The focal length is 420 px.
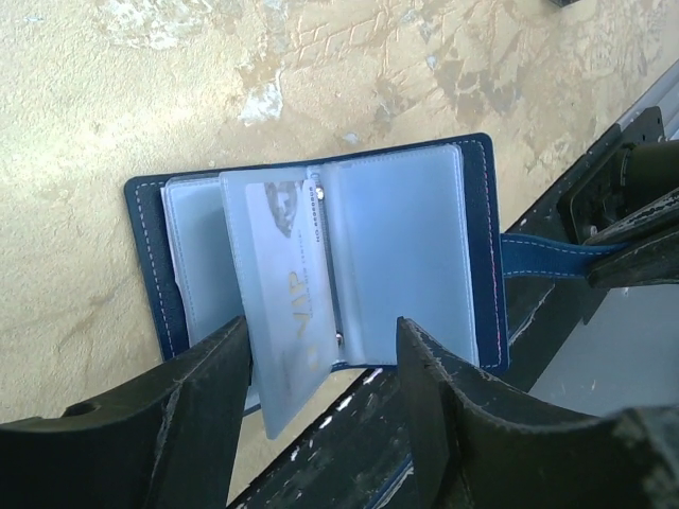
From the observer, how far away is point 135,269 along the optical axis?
15.1cm

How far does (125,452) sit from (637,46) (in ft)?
1.68

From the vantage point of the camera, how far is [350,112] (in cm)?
20.3

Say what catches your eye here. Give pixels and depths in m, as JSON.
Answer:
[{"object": "small navy-blue folding card holder", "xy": [319, 256], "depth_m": 0.180}]

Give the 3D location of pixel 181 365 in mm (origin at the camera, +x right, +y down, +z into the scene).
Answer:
(-38, 25, 96)

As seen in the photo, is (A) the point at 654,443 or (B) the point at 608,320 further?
(B) the point at 608,320

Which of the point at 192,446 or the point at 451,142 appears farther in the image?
the point at 451,142

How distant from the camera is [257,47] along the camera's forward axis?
0.17 metres

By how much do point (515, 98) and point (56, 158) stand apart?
0.27 metres

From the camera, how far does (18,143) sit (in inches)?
5.08

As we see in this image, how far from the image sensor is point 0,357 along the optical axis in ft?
0.43

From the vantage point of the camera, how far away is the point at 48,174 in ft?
0.44

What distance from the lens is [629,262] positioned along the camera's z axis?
0.14m

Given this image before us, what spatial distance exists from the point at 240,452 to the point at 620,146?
0.38 meters

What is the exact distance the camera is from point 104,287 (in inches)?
5.74

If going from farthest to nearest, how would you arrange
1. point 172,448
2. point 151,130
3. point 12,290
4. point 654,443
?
point 151,130 → point 12,290 → point 172,448 → point 654,443

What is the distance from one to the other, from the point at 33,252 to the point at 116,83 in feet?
0.21

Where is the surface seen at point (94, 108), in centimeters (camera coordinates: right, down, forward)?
(-8.6, -5.1, 14.0)
